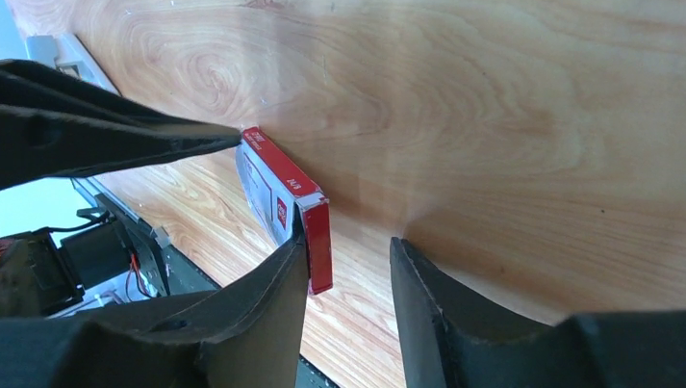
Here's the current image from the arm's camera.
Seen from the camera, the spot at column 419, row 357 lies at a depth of 96 mm.
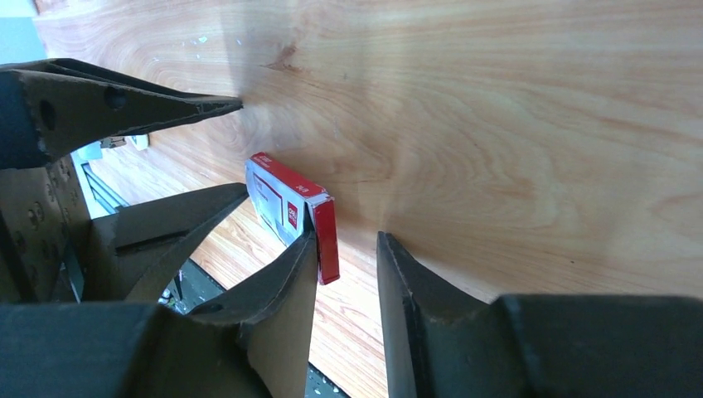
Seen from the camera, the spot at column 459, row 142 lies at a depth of 111 mm.
